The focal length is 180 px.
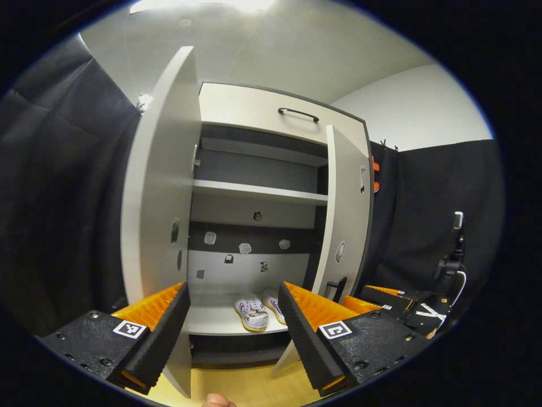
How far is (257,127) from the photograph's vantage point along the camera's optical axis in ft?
0.646

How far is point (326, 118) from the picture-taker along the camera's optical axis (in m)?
0.232

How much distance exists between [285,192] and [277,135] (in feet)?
0.266

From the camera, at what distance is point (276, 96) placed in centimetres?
21.0

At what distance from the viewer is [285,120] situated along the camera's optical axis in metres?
0.209

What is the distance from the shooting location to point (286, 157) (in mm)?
316

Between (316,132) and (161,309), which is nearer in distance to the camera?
(161,309)

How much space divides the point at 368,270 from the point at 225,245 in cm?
51.4

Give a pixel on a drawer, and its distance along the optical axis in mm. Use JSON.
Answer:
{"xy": [270, 112], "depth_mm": 204}

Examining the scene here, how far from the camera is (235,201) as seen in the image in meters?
0.312

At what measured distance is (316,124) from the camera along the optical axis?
223 mm

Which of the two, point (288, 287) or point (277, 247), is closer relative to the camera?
point (288, 287)

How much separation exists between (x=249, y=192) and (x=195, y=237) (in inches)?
6.04

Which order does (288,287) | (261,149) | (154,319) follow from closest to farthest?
1. (154,319)
2. (288,287)
3. (261,149)

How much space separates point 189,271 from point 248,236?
13.2 centimetres

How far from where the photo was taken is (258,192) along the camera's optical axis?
0.671ft

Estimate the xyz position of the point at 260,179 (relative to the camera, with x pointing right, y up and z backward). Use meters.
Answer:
(-0.018, 0.051, -0.329)

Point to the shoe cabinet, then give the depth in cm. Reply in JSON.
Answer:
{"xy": [264, 226], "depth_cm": 32.7}

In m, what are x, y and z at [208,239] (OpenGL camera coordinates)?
(-0.107, -0.072, -0.292)
